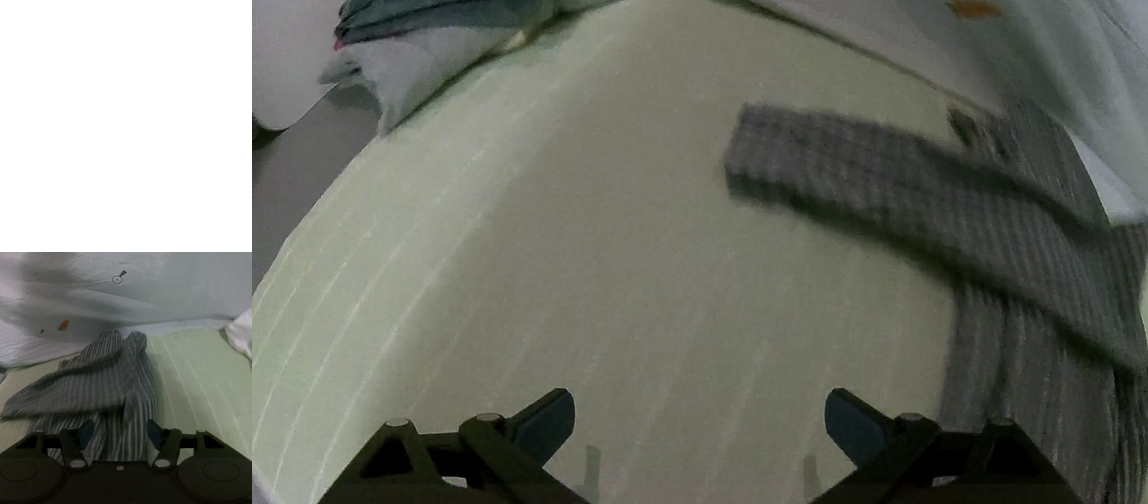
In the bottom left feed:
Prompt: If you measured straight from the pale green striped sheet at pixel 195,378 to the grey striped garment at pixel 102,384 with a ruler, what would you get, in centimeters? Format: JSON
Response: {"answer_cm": 21}

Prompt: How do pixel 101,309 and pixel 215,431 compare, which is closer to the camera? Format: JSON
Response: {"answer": "pixel 215,431"}

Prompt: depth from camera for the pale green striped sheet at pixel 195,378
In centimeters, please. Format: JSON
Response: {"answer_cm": 30}

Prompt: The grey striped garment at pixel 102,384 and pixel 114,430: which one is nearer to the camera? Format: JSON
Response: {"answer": "pixel 114,430"}

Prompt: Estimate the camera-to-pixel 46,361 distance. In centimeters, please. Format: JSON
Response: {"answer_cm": 52}

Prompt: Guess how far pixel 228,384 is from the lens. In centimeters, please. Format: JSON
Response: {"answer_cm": 26}

